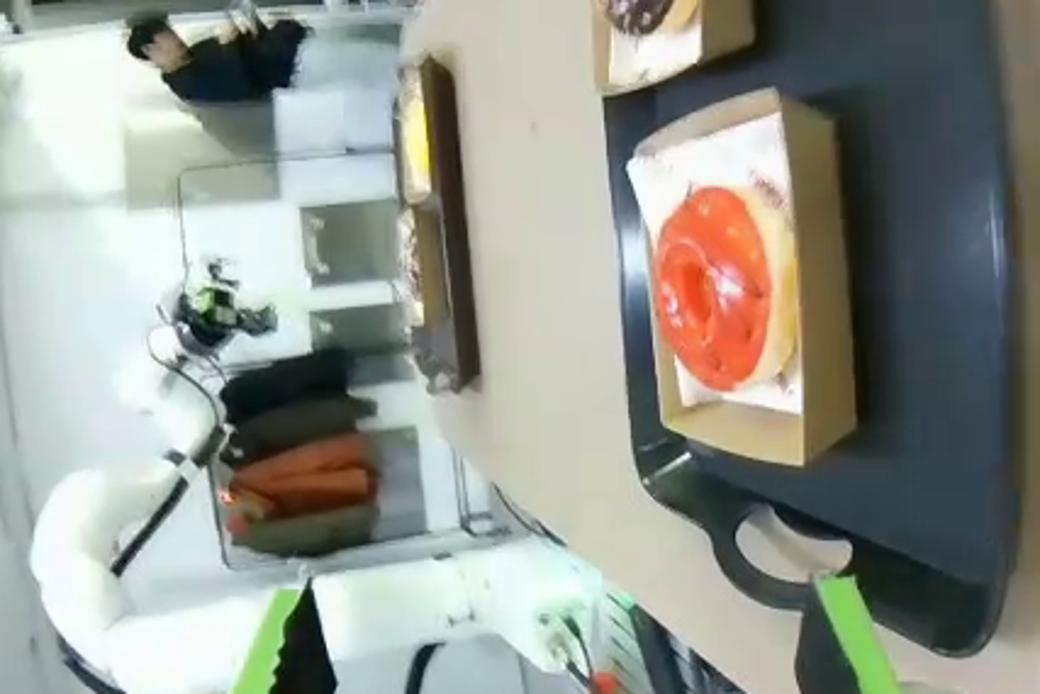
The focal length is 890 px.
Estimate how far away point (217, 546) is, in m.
4.227
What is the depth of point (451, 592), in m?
1.110
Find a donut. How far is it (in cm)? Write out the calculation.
Location: (727, 288)
Edges: (725, 188), (725, 390)
Size in pixels = 390 - 188 = 202 px
Real size ~ 8.9 cm
Depth = focal length * real size / size in pixels = 890 * 8.9 / 202 = 39.2 cm
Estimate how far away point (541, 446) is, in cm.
79.1
